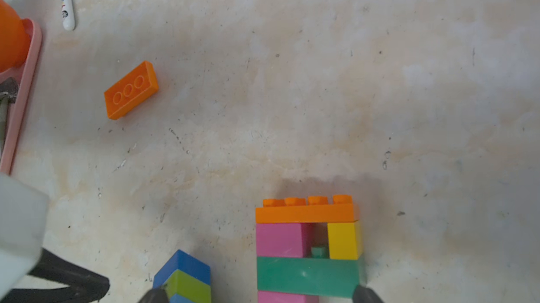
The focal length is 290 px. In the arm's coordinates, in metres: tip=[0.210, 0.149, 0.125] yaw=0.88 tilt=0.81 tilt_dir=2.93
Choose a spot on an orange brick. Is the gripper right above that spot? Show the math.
Orange brick: pixel (135, 87)
Going straight down, the gripper lands at: (326, 256)
Gap right in the image ≈ -0.192 m
Gap up in the image ≈ 0.133 m
Image right, in the arm's axes = (cos(yaw), sin(yaw)) = (cos(0.88), sin(0.88)) = (0.637, 0.771)
Image up, in the arm's axes = (-sin(yaw), cos(yaw)) = (-0.771, 0.637)
Move = gap right · image right + gap up · image up = -0.192 · (0.637, 0.771) + 0.133 · (-0.771, 0.637) = (-0.225, -0.063) m
Goal = tip + move = (0.210, 0.149) + (-0.225, -0.063) = (-0.015, 0.086) m
Length of the move = √((-0.225)² + (-0.063)²) = 0.234 m
Lined up (within 0.02 m)? 0.234 ≥ 0.02, so no
